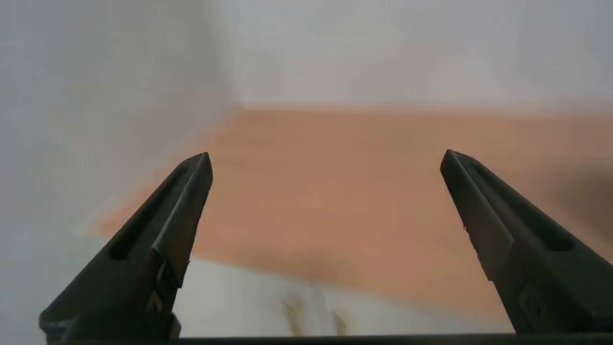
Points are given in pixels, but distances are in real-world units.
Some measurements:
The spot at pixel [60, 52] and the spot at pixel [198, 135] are 35.6 cm apart.
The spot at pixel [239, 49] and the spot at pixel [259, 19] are 11.0 cm apart.
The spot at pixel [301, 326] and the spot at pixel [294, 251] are 16.3 cm apart.
